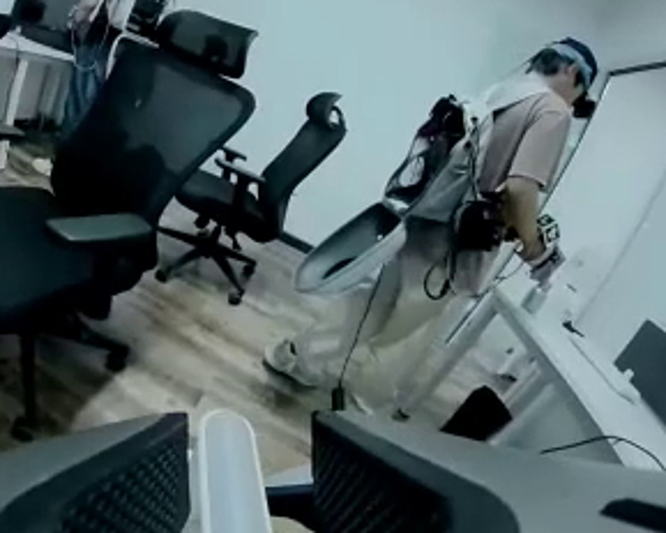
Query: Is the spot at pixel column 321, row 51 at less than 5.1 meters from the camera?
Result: yes
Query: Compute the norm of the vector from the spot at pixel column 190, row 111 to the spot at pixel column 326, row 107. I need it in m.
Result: ~0.90 meters
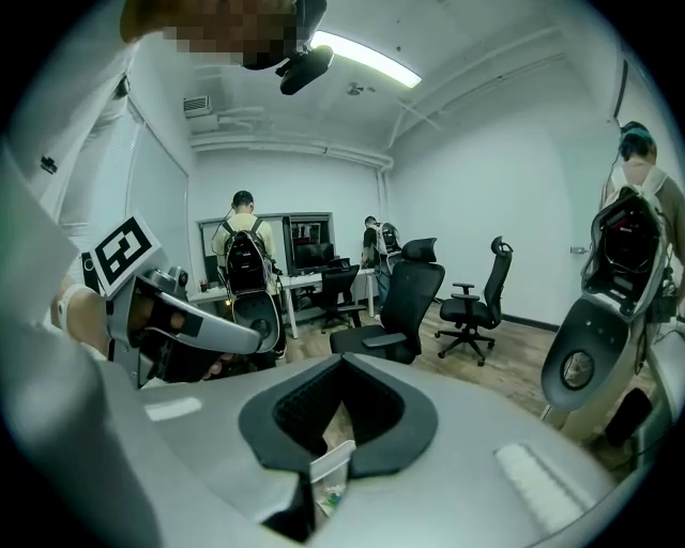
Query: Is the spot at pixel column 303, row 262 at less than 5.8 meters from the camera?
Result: yes
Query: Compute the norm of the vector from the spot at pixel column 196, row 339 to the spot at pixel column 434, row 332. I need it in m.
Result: ~2.26 meters
